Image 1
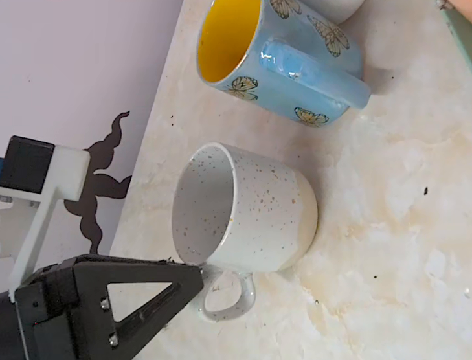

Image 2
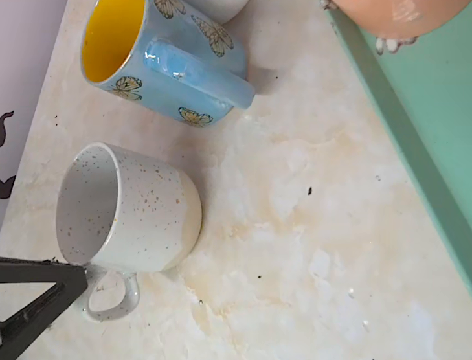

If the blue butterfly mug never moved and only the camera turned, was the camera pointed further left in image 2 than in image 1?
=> no
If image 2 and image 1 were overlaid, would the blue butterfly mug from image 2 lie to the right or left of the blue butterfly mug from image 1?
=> left
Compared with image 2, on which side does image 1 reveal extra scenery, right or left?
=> left
